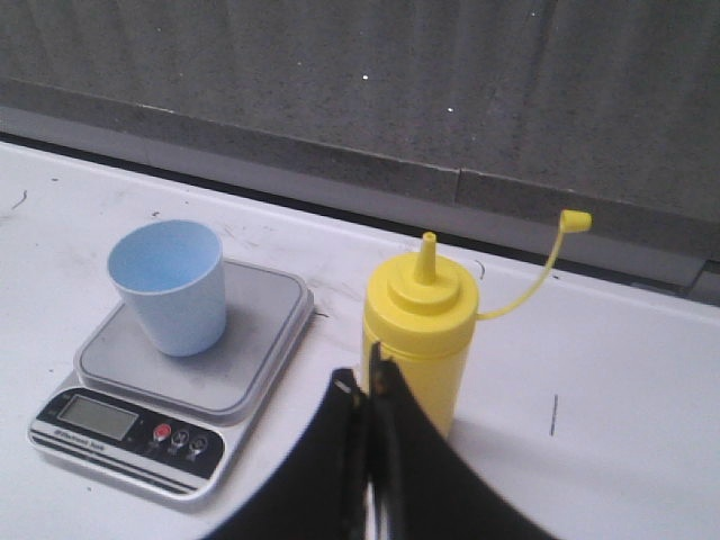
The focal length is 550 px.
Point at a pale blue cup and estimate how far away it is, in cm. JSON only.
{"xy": [165, 267], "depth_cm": 40.2}
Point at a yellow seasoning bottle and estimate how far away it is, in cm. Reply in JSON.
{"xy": [421, 297], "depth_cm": 28.6}
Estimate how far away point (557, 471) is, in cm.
39.3
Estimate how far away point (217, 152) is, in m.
0.59
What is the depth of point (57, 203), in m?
0.61
